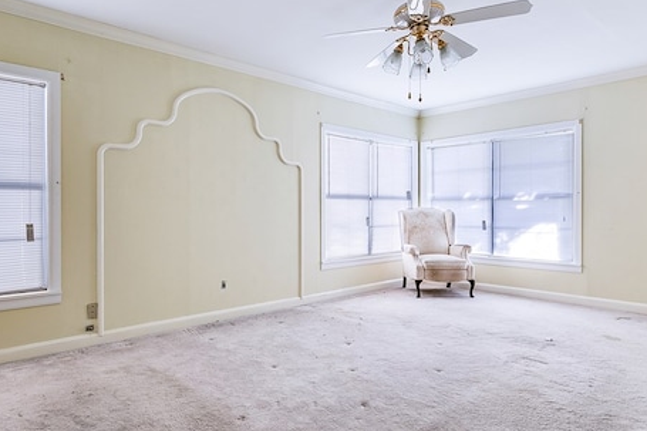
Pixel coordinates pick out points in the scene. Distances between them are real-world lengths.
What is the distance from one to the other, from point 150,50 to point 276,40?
1.12m

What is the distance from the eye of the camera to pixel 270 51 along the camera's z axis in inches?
163

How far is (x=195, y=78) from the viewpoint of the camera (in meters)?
4.08

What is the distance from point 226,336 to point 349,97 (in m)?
3.38

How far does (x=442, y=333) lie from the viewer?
4028 mm

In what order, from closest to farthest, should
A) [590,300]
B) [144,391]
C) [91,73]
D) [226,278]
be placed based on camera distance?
[144,391] → [91,73] → [226,278] → [590,300]

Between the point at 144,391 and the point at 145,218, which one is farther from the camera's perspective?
the point at 145,218

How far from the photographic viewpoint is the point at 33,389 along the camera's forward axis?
8.46 feet

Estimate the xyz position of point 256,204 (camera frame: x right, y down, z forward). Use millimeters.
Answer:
(-717, -125, 4631)

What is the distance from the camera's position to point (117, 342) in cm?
350

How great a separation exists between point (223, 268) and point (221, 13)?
232 cm

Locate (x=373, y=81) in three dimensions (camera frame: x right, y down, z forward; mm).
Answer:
(566, -1569, 5184)

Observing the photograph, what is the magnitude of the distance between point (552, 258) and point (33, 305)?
545cm

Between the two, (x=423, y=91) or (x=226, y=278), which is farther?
(x=423, y=91)

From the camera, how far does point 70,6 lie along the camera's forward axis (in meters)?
3.07

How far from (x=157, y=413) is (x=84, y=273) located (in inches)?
60.0

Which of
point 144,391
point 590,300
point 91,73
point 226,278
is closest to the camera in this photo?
point 144,391

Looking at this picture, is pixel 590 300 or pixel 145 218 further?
pixel 590 300

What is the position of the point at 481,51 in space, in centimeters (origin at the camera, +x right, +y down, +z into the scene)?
(146, -154, 422)

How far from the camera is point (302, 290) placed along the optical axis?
509 cm

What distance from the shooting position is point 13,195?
300cm

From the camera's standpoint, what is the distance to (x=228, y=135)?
435 centimetres

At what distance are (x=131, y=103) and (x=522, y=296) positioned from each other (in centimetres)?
499
